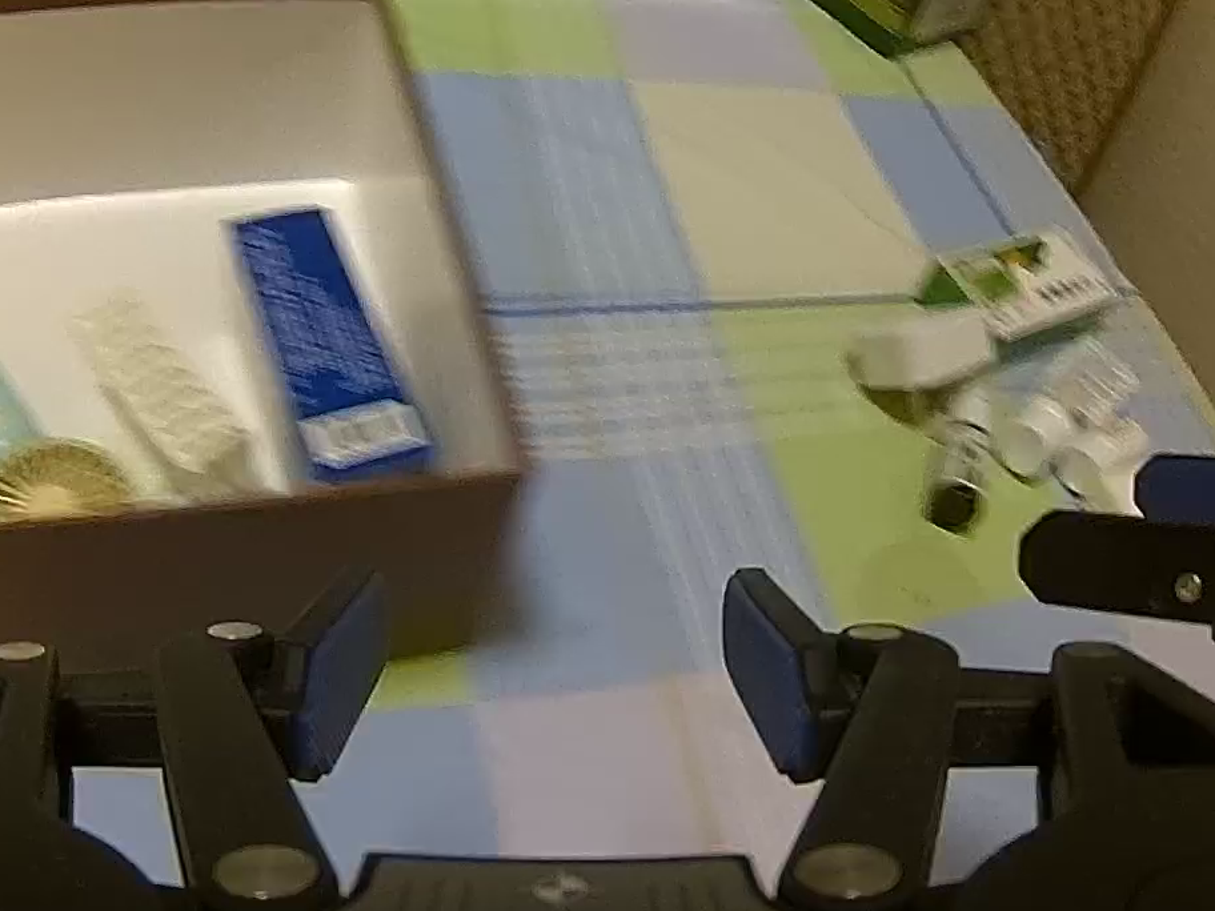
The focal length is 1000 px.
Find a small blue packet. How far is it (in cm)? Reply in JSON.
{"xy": [357, 421], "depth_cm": 30.6}
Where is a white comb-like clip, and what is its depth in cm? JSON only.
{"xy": [187, 428], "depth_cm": 31.3}
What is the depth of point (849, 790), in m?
0.07
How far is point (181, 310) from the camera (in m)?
0.40
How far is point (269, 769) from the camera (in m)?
0.07
